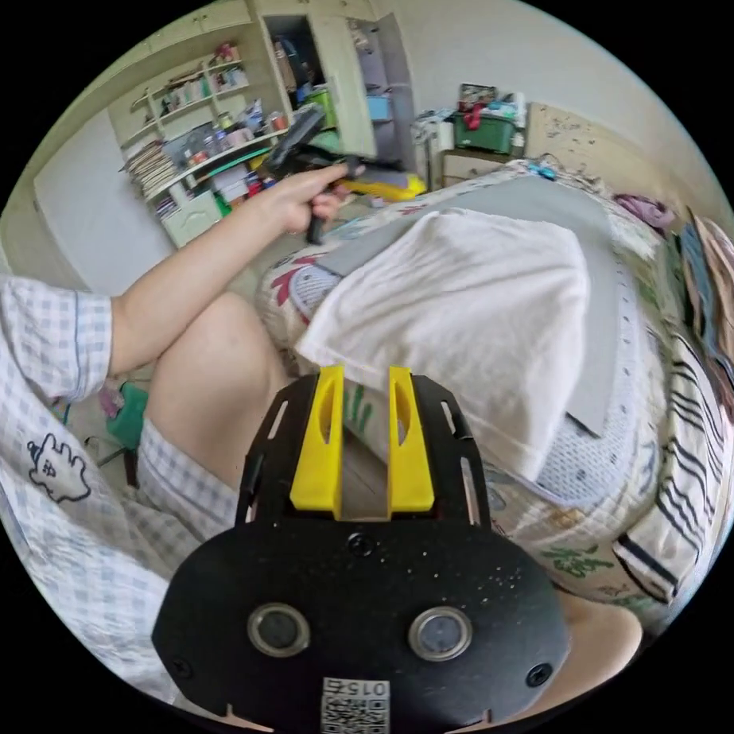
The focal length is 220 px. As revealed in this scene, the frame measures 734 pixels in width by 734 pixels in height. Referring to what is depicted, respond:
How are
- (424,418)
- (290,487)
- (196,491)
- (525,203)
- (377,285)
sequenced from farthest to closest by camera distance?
(525,203) > (377,285) > (196,491) > (424,418) > (290,487)

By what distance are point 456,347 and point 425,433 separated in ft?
0.538

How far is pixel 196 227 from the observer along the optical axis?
4.199 ft

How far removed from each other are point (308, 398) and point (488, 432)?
16.4cm

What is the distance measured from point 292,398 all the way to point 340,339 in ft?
0.594

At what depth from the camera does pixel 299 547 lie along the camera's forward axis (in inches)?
1.64

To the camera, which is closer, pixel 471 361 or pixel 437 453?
pixel 437 453

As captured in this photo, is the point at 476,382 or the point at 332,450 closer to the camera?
the point at 332,450

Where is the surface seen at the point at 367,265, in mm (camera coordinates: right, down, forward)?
(1, -152, 317)

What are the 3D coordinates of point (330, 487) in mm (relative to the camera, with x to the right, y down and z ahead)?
(-11, 36, 62)

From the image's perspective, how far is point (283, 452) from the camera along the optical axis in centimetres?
7.1

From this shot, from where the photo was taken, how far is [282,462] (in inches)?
2.69

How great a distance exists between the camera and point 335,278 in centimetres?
32.3

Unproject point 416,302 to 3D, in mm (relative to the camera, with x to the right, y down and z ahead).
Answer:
(60, -78, 262)

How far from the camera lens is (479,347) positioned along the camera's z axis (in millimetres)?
212

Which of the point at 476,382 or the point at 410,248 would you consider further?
the point at 410,248

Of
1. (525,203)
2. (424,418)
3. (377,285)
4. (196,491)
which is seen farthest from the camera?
(525,203)

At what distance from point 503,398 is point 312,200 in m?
0.333

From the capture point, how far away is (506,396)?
0.606 feet

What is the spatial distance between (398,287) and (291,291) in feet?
0.554

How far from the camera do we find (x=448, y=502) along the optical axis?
57 mm

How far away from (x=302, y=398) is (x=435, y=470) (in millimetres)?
61

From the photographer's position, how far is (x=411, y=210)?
441 millimetres
